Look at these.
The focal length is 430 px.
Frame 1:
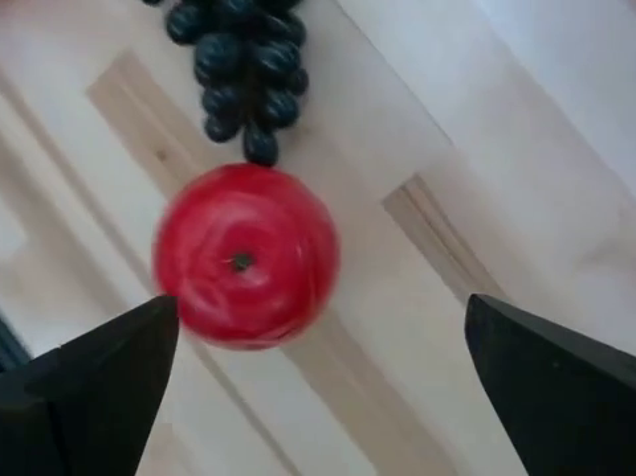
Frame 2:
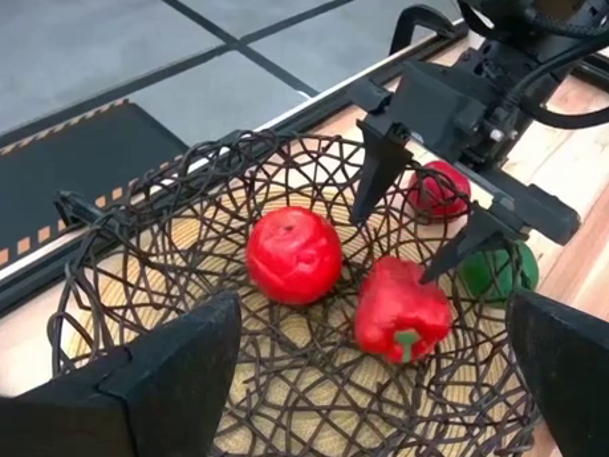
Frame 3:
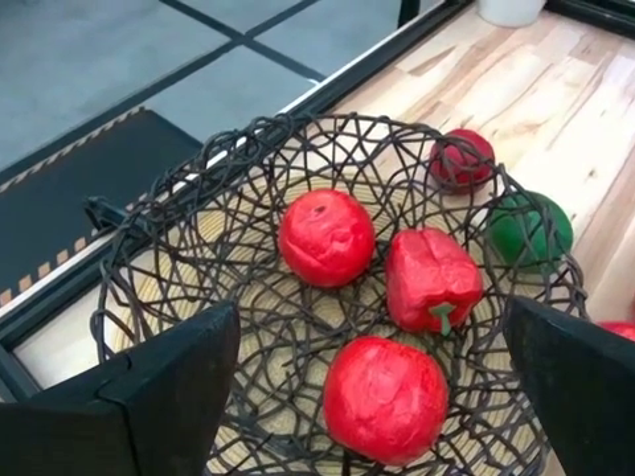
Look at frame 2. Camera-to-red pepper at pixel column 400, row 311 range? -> 309 millimeters
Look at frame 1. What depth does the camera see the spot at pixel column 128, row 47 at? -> 220 millimeters
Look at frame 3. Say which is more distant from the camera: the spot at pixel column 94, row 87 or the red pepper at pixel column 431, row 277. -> The spot at pixel column 94, row 87
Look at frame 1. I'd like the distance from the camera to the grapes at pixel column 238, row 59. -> 169 millimeters
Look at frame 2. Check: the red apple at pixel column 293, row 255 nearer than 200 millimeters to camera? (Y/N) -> N
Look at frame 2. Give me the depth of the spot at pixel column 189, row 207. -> 365 millimeters
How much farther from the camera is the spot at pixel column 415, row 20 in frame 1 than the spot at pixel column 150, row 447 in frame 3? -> 128 millimeters
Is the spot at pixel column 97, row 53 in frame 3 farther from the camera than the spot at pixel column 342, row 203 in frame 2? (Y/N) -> Y
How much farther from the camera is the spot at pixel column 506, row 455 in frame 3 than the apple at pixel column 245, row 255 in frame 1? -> 119 millimeters
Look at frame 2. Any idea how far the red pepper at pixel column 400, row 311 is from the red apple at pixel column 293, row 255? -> 91 millimeters
